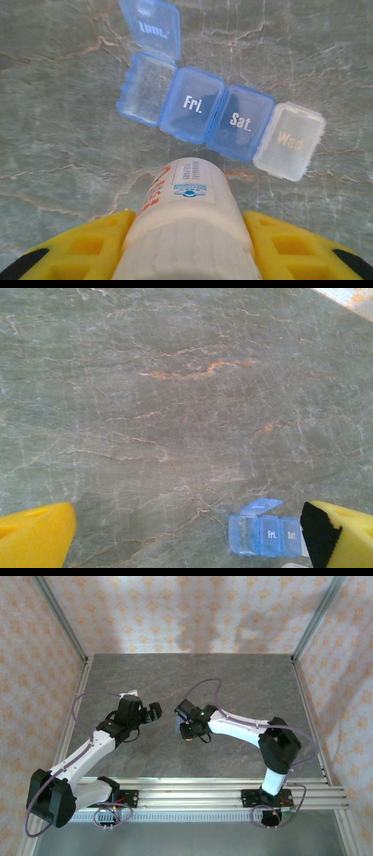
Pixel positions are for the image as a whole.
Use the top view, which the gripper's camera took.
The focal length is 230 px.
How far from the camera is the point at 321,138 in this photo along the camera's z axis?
144mm

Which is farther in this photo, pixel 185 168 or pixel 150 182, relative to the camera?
pixel 150 182

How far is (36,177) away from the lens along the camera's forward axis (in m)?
0.170

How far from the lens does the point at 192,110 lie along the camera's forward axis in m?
0.129

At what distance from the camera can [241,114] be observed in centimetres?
12.7

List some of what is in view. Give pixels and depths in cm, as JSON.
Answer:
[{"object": "white pill bottle", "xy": [189, 216], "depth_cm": 6.9}, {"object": "blue translucent pill box", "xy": [195, 111], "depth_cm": 12.9}]

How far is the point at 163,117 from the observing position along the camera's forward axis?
132 mm

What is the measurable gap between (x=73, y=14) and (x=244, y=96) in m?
0.127

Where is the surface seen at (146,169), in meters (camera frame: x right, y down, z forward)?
(-0.030, 0.022, 0.159)

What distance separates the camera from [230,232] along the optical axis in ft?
0.222

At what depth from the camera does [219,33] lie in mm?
144

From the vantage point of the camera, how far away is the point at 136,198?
0.162 meters

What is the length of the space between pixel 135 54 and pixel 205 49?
47 mm

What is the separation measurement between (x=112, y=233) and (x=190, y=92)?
0.084m

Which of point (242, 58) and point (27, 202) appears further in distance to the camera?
point (27, 202)

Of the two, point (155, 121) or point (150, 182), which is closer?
point (155, 121)

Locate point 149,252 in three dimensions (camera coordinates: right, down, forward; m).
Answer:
(-0.011, 0.031, 0.061)

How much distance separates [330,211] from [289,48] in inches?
4.26
